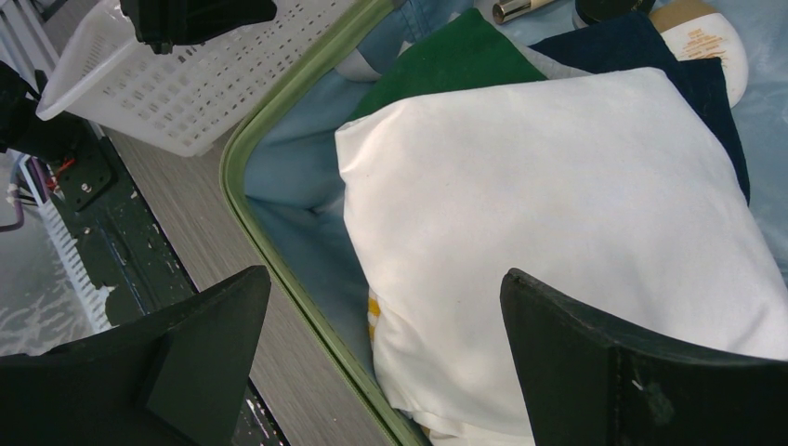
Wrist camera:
Moving sideways, through which edge could the white cloth located at <562, 178> leave the frame only after the longer trip: right or left? Format: JSON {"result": "left"}
To centre the white cloth located at <562, 178> in the frame, would a left or right pan of the camera help? Format: JSON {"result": "right"}
